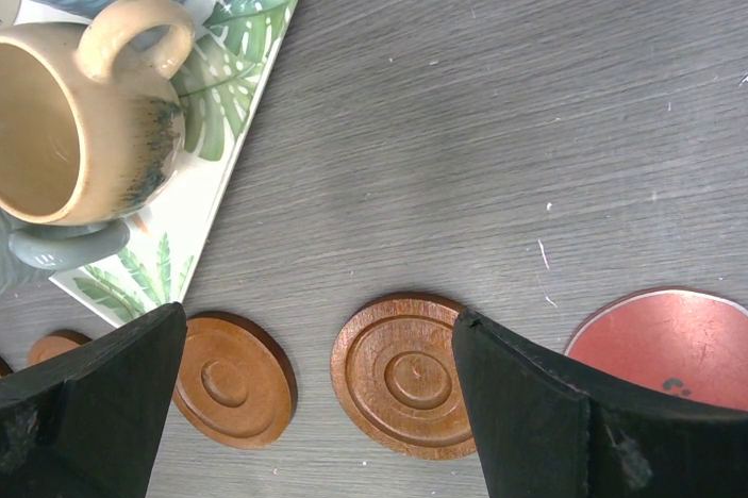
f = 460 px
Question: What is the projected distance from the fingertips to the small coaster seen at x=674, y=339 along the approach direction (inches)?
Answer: 1.2 in.

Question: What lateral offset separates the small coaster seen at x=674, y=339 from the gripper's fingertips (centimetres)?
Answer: Right: 17.5 cm.

